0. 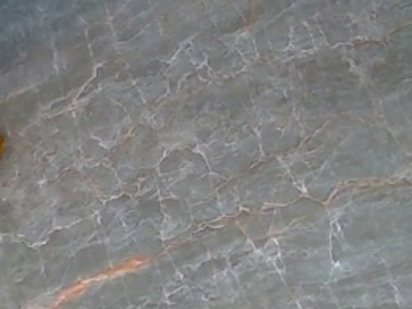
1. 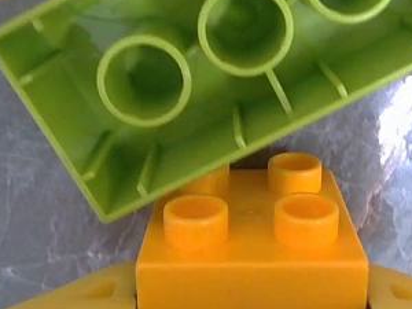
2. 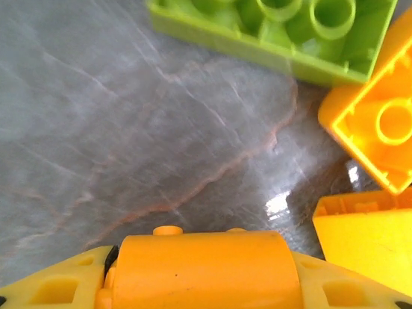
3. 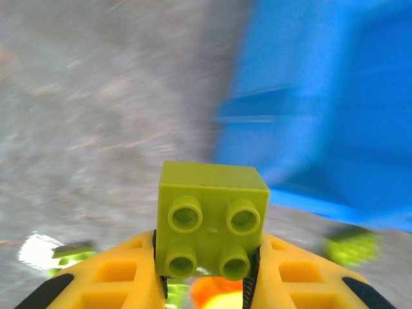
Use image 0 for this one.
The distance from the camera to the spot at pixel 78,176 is twenty-nine centimetres.
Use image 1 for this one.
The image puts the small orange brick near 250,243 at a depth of eight centimetres.
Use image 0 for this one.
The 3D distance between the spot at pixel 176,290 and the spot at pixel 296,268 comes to five centimetres.
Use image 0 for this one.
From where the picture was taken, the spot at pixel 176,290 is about twenty-six centimetres away.
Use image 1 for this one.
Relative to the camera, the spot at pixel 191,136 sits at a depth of nine centimetres.
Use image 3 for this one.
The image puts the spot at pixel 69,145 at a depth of nineteen centimetres.
